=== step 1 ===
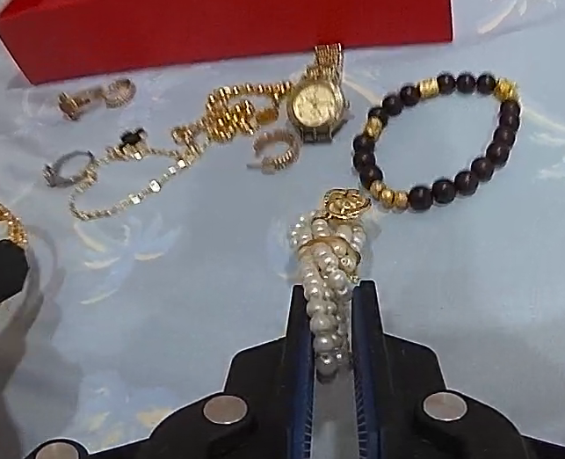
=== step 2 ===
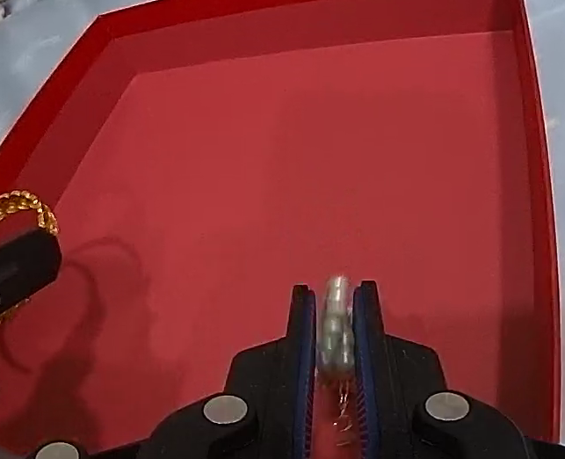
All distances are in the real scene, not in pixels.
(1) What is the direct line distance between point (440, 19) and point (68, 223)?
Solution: 21.6 centimetres
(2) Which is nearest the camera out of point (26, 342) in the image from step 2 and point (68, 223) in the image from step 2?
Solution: point (26, 342) in the image from step 2
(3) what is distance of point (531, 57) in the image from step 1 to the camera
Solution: 20.2 centimetres
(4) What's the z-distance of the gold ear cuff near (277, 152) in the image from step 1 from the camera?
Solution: 20.9 centimetres
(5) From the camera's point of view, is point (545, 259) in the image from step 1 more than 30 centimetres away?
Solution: no
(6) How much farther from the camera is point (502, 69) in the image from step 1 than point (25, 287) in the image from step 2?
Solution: 5.1 centimetres
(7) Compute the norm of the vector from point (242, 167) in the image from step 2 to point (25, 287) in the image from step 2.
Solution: 12.3 centimetres
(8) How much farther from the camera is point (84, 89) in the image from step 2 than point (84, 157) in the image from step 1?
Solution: 5.7 centimetres
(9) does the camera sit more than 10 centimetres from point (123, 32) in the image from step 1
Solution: yes
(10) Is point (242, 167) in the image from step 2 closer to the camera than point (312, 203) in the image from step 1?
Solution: no
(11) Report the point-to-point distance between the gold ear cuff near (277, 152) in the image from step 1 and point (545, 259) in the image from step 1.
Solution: 10.7 centimetres
